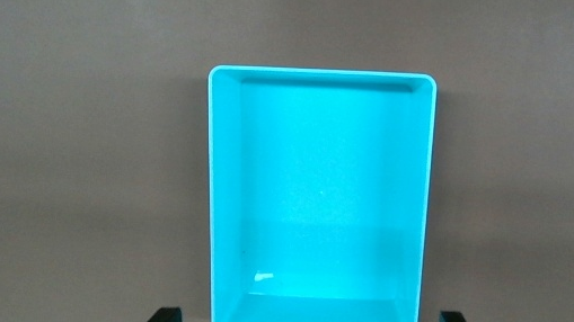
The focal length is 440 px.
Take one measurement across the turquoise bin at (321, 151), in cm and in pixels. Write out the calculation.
Real span ≈ 24.2 cm
Edge pixels: (210, 202), (426, 212)
Span in the image = √((426 - 210)² + (212 - 202)²) = 216 px
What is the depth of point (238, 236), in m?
0.571
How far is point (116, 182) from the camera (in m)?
0.583
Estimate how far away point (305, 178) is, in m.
0.577
